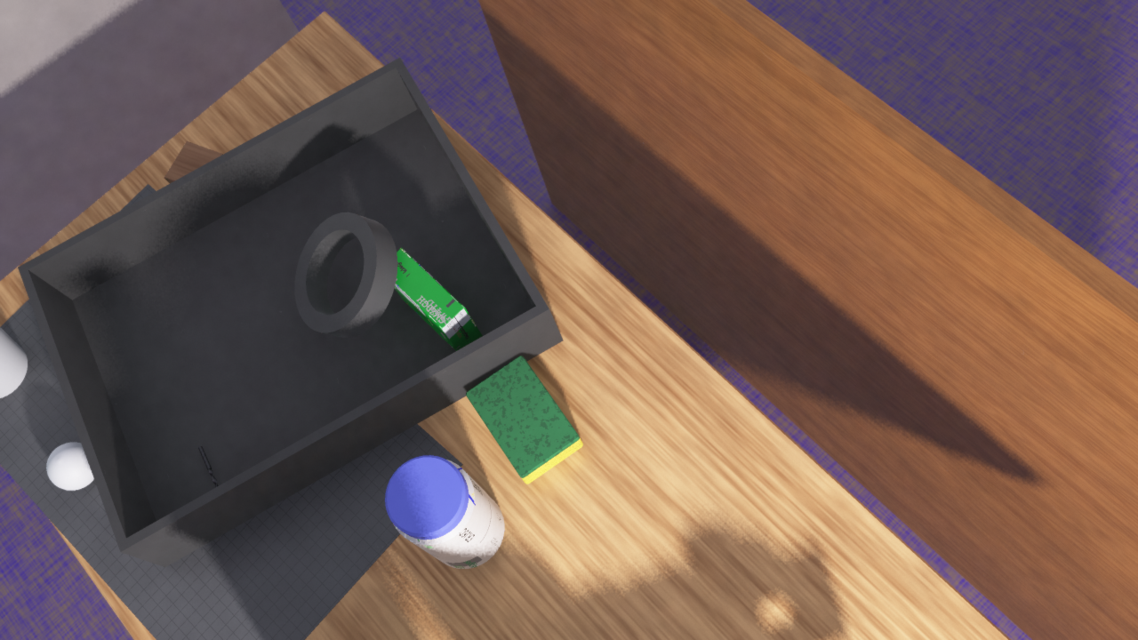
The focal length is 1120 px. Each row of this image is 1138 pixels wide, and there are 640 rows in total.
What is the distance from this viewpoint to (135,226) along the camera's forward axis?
1046 millimetres

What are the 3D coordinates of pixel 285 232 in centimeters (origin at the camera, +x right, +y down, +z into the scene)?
(-27.3, -8.4, 108.0)

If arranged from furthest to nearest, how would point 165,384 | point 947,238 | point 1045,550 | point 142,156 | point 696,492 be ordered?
point 142,156
point 1045,550
point 165,384
point 696,492
point 947,238

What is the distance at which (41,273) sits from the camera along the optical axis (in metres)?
1.035

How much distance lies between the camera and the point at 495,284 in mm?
1024

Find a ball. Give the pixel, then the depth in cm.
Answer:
(69, 467), 98.2 cm

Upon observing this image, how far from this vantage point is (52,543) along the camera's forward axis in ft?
5.803

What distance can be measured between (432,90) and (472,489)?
126.7 cm

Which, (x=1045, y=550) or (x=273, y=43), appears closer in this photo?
(x=1045, y=550)

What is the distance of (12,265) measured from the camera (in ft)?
4.614

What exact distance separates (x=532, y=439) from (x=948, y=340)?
38.5cm

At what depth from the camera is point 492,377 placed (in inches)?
38.00

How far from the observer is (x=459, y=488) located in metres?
0.821

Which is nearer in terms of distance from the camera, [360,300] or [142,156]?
[360,300]

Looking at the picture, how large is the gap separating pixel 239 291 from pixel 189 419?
0.129 metres

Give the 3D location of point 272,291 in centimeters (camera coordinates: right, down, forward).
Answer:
(-28.0, -2.7, 105.8)

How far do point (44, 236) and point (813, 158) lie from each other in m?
0.985

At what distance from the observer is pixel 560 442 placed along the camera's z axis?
3.066ft
